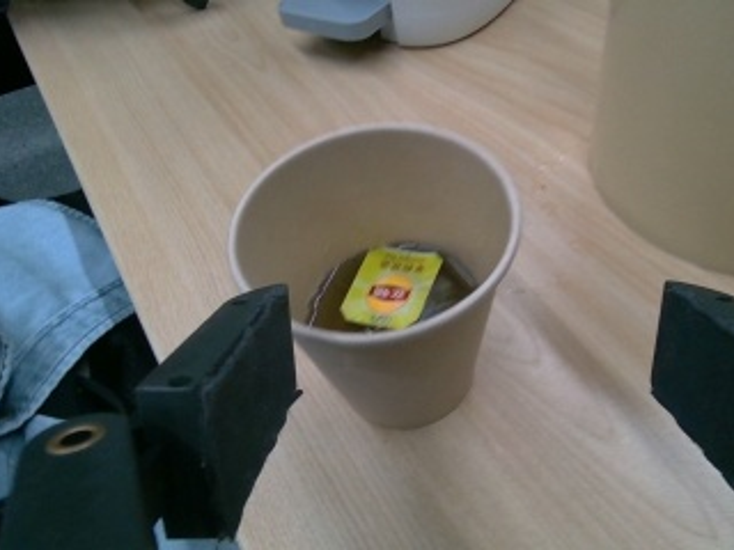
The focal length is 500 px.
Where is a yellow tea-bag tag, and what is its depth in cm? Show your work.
Location: (388, 292)
Edges: (359, 274), (425, 301)
Size in pixels = sqrt((425 - 359)^2 + (301 - 274)^2) = 71 px
True size ≈ 2.5 cm
Distance from the camera = focal length * true size / size in pixels = 500 * 2.5 / 71 = 17.6 cm
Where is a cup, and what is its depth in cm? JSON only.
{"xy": [381, 184], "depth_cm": 15.9}
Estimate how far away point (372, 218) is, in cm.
17.0
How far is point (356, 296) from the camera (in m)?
0.169
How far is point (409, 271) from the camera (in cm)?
17.1
